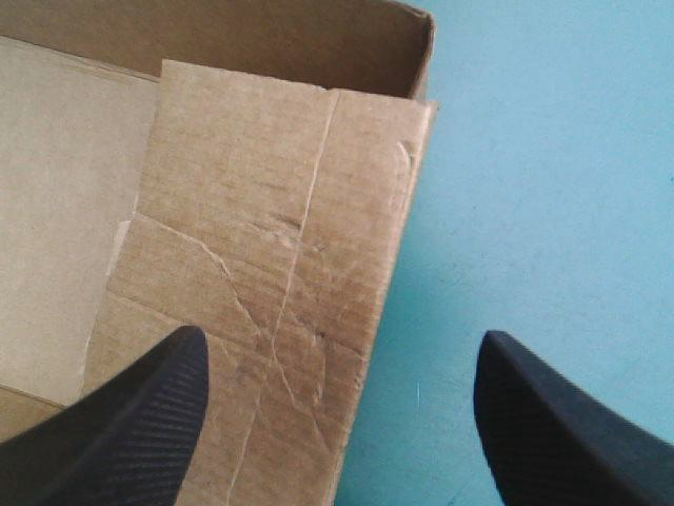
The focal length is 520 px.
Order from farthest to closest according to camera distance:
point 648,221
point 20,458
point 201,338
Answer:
point 648,221 > point 201,338 > point 20,458

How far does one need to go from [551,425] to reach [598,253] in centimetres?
19.3

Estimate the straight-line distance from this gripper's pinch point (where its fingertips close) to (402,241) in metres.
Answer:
0.145

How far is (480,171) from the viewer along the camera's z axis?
258mm

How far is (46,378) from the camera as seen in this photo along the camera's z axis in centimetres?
26.8

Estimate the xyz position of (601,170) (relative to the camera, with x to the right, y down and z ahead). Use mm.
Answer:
(128, -28, 253)

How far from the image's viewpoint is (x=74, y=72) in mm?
271

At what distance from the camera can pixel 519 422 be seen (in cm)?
9.7

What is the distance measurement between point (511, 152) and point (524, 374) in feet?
0.592

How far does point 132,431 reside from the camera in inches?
3.21

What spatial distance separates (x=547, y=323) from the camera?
0.254 meters

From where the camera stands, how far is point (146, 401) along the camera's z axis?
87 millimetres

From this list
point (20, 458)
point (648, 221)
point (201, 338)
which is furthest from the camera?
point (648, 221)

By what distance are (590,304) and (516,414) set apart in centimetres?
17.9

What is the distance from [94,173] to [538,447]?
24.8 centimetres

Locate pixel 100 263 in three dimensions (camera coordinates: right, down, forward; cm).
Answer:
(-12.0, 1.8, 26.7)

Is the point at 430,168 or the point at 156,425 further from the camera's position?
the point at 430,168

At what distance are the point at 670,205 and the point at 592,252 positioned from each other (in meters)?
0.042

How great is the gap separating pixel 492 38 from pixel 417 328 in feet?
0.486

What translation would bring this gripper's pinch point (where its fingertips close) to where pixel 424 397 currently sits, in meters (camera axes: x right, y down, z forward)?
(0.043, 0.052, 0.137)

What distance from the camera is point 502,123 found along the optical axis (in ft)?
0.846

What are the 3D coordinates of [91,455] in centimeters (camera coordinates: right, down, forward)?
(-3.2, 3.0, 6.9)

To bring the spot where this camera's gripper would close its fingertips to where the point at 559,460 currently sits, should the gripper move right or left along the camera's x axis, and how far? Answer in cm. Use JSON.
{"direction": "right", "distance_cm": 3.3}

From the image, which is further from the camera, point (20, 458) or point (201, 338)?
point (201, 338)

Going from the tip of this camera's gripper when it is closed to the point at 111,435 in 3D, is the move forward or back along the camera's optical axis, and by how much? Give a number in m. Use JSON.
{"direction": "back", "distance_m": 0.047}

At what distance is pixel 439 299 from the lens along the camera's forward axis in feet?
0.851

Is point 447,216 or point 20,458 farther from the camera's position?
point 447,216
